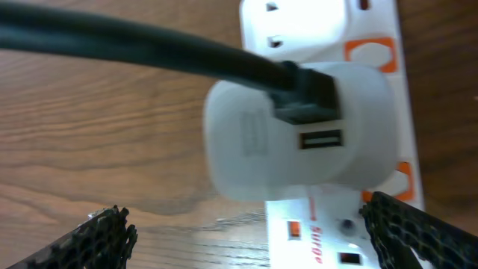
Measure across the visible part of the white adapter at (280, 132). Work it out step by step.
Real span: about 6.4 cm
Edges: (206, 142), (395, 119)
Span in pixels = sqrt((395 - 206)^2 + (142 - 119)^2) = 190 px
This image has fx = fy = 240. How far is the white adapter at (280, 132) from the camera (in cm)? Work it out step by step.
Distance from the camera = focal length * real span / span in pixels = 240 * 6.4 / 190 = 8.1 cm
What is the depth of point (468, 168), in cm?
10.7
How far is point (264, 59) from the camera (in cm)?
3.9
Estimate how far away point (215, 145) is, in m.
0.091
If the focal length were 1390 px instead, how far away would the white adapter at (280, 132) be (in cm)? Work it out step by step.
Distance from the camera = focal length * real span / span in pixels = 1390 * 6.4 / 190 = 46.8 cm
